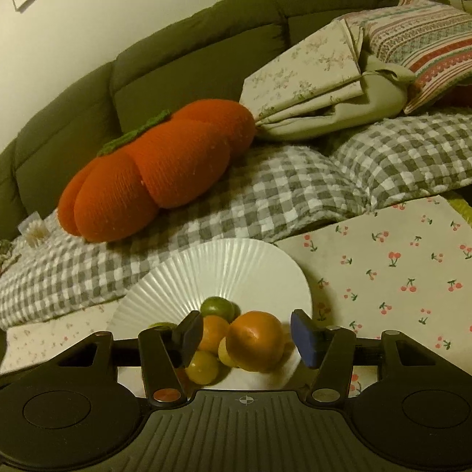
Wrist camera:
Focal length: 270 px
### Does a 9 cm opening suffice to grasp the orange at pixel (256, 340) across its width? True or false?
True

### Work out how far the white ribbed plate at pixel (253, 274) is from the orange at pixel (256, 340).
9.9 cm

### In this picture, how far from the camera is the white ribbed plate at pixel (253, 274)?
26.2 cm

